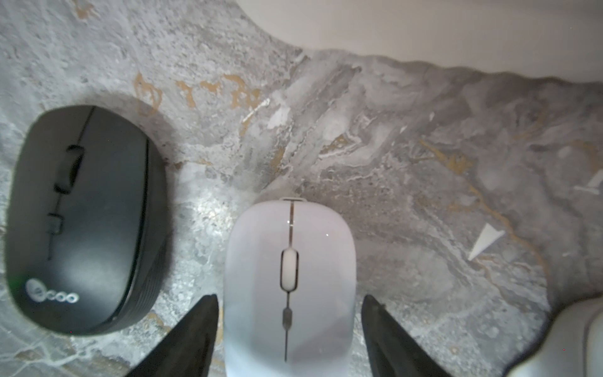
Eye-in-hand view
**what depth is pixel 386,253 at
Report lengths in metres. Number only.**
0.103

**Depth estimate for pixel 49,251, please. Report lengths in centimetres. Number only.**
7.9

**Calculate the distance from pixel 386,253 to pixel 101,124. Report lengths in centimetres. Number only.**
13.4

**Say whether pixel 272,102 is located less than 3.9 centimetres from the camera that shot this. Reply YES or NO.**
NO

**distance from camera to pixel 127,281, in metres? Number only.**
0.083

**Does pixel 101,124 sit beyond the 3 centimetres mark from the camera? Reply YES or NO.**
YES

